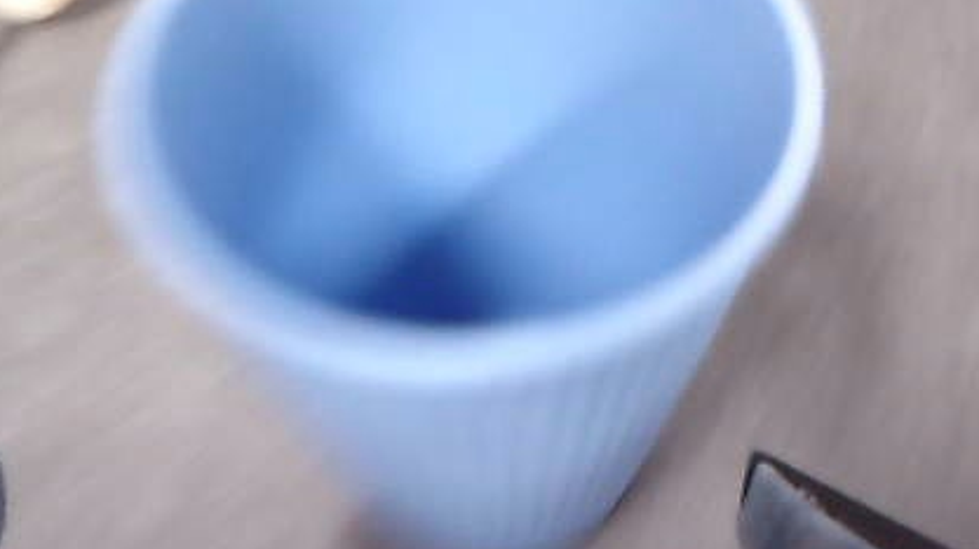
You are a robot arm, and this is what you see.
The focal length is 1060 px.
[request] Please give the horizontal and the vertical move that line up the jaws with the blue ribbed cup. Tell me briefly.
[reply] 14mm to the right and 33mm up should do it.
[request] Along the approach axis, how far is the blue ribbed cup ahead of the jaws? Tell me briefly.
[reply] The blue ribbed cup: 56mm.
